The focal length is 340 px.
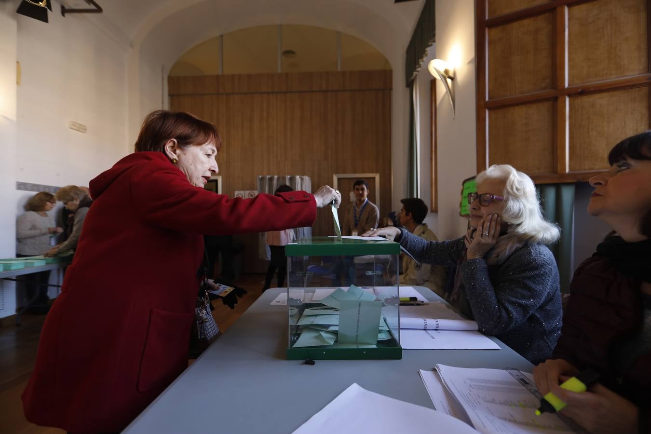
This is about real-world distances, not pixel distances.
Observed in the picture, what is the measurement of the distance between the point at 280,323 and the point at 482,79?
2251mm

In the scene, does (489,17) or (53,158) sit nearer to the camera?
(489,17)

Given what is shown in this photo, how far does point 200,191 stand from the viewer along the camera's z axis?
2.99ft

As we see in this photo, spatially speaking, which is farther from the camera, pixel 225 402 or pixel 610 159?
pixel 610 159

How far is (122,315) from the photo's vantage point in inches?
34.2

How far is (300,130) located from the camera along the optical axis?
651cm

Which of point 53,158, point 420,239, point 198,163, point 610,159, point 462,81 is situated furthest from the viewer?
point 53,158

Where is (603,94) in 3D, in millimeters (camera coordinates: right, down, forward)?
(1664, -732, 2049)

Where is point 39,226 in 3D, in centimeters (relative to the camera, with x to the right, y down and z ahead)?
(-317, 11, 379)

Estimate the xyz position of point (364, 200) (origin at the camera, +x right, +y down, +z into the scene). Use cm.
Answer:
(55, -24, 488)

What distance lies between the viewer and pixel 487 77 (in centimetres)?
244

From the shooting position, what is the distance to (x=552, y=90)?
2.18 m

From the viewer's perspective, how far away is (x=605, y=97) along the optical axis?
2043mm

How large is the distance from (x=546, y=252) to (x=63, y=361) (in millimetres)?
1504

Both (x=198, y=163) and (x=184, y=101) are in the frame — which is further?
(x=184, y=101)

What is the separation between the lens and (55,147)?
166 inches

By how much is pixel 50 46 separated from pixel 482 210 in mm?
5247

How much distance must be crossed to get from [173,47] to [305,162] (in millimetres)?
3241

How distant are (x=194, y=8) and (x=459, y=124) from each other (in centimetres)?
516

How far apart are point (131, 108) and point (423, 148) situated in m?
4.71

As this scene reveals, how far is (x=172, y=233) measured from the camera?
99 cm

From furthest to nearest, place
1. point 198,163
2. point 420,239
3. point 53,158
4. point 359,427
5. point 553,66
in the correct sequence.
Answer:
1. point 53,158
2. point 553,66
3. point 420,239
4. point 198,163
5. point 359,427

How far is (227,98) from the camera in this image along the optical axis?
654 centimetres
